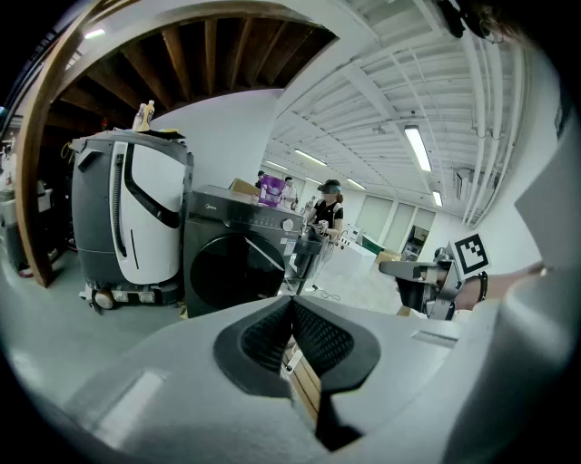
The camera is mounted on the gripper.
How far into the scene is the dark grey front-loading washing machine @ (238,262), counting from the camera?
Approx. 62.9 cm

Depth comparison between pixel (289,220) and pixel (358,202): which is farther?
Pixel (358,202)

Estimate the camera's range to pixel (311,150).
Approx. 400.2 cm

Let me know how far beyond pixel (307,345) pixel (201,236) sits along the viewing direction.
Approx. 47.9 cm

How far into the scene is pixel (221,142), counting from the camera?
Approx. 150.5 cm

